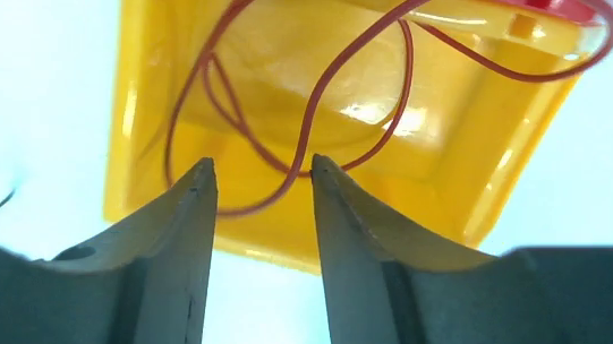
the yellow plastic bin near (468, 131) left-right relation to gripper: right
the yellow plastic bin forward separation from the fingertips along the gripper's pointing direction: 5cm
